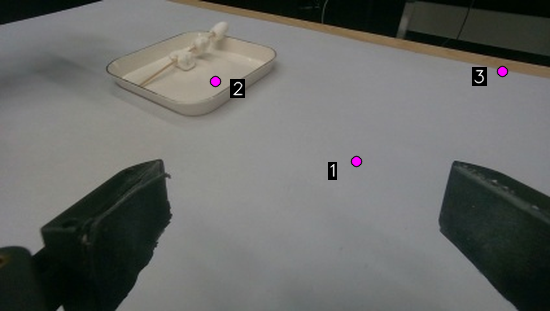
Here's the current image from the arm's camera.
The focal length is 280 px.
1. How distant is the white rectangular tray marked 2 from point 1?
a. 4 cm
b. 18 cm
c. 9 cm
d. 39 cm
b. 18 cm
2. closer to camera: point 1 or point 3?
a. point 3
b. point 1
b. point 1
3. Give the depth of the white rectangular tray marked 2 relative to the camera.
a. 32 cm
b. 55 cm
a. 32 cm
